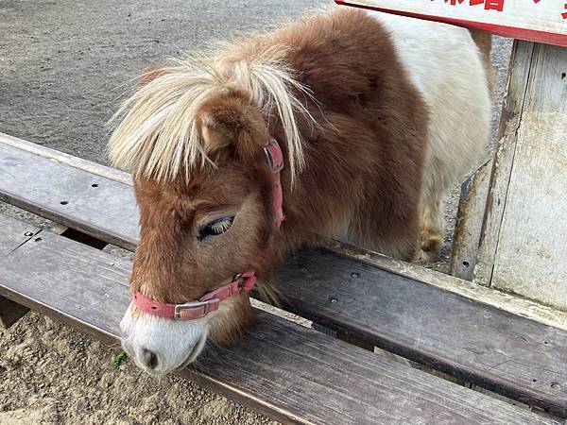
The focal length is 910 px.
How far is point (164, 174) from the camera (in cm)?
120.0
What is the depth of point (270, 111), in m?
1.289
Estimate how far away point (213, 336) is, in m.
1.296
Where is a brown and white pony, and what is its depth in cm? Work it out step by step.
Location: (331, 143)
Opposite edges: (135, 256), (487, 41)
Apparent size = sqrt((487 - 135)**2 + (256 - 41)**2) = 412 px
True size ~ 61.8 cm
Depth = focal length * true size / apparent size = 910 * 61.8 / 412 = 136.5 cm
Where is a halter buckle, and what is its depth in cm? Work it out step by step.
Location: (189, 307)
Opposite edges: (173, 312), (210, 303)
Apparent size = sqrt((210 - 173)**2 + (312 - 303)**2) = 38 px
True size ~ 5.0 cm
Depth = focal length * true size / apparent size = 910 * 5.0 / 38 = 119.7 cm
